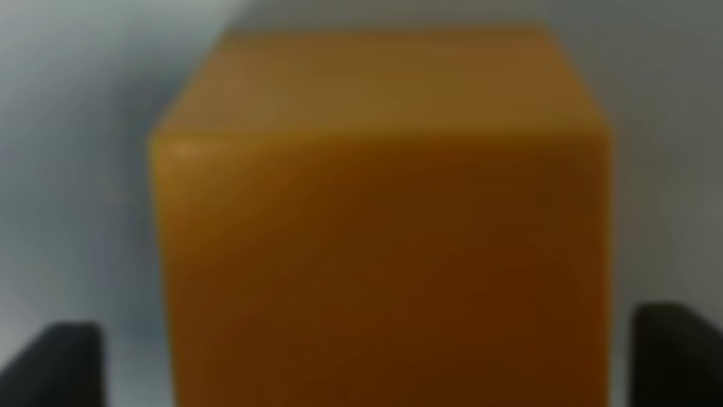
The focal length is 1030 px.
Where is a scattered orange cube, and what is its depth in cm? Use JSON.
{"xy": [380, 252], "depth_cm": 10.3}
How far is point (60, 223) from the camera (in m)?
0.139
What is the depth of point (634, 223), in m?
0.132
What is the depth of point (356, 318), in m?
0.105
